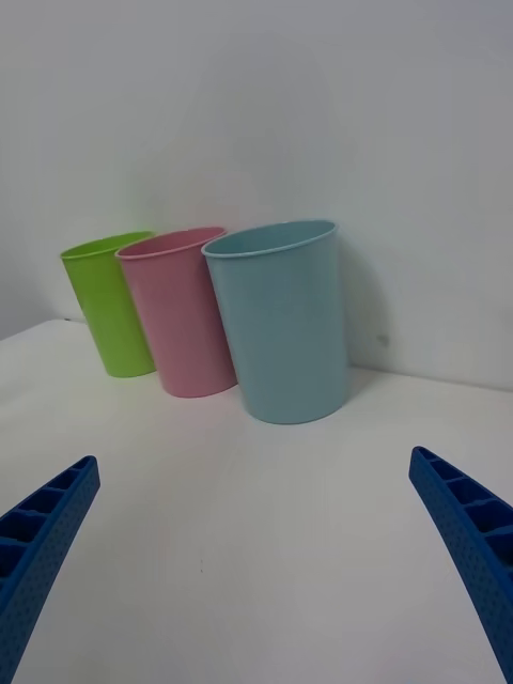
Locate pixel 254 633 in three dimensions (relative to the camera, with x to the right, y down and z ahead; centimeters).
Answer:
(0.2, 21.1, 30.4)

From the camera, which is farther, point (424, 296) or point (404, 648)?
point (424, 296)

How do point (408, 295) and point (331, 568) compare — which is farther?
point (408, 295)

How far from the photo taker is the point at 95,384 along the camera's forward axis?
0.738 meters

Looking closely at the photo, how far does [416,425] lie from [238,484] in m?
0.213

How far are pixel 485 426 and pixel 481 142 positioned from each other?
29.7 centimetres

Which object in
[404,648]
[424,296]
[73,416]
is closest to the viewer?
[404,648]

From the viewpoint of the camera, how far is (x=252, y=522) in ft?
1.307

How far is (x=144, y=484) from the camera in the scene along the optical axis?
1.557ft

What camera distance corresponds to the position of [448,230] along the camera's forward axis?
47.1 centimetres

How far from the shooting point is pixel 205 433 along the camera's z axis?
1.789 ft

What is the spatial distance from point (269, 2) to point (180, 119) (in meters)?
0.200

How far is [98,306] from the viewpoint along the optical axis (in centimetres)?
68.6

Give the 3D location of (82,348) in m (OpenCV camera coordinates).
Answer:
(-0.369, 0.008, 0.914)

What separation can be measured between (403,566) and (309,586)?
0.076 metres

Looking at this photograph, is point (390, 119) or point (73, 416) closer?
point (390, 119)

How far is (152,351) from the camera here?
0.641 meters

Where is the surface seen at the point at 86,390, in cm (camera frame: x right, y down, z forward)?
(-28.6, 7.8, 72.3)

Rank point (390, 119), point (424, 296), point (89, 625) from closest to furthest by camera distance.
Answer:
point (89, 625) → point (390, 119) → point (424, 296)

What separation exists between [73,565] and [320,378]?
0.322 metres

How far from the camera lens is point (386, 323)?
0.567 meters

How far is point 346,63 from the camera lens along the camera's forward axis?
0.456m

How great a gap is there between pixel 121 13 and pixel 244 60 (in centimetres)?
22.7
